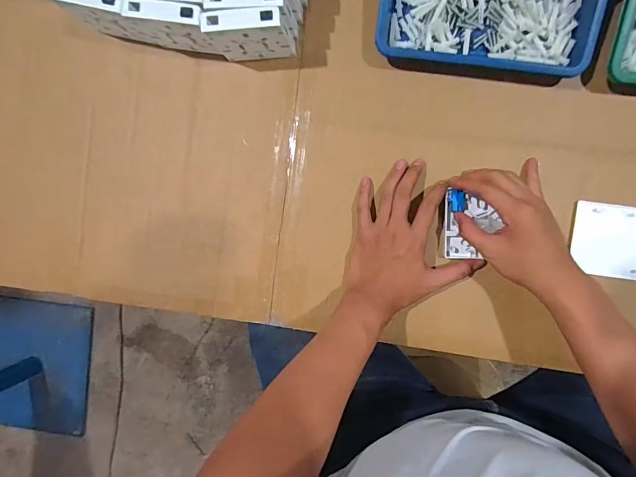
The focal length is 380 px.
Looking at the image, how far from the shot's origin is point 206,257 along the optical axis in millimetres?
524

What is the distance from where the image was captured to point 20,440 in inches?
58.17

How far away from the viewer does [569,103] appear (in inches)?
17.34

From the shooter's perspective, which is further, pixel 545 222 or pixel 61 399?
pixel 61 399

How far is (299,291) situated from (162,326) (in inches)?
38.89

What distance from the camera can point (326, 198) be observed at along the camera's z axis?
0.503m

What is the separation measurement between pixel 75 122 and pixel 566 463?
2.203 ft

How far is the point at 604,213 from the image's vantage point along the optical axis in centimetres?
43.4

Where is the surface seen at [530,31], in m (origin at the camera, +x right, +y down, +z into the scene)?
(0.245, -0.239, 0.416)

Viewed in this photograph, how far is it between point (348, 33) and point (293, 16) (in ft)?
0.235

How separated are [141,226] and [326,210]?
250 millimetres

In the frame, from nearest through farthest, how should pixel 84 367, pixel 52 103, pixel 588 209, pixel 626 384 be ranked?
pixel 626 384 < pixel 588 209 < pixel 52 103 < pixel 84 367

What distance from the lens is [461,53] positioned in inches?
17.41

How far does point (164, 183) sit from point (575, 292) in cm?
50.2

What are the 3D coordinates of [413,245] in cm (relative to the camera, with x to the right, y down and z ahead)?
(10.9, 0.7, 43.1)

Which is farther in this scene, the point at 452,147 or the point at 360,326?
the point at 452,147

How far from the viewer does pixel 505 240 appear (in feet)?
1.273

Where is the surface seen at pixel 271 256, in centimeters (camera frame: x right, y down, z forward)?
(-6.0, 2.3, 50.8)

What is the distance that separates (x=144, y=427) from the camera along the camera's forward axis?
1.397 m

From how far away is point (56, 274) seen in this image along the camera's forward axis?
56.7cm

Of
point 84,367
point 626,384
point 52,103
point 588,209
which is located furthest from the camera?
point 84,367

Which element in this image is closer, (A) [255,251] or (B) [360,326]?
(B) [360,326]

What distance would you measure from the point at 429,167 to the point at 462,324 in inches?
8.07
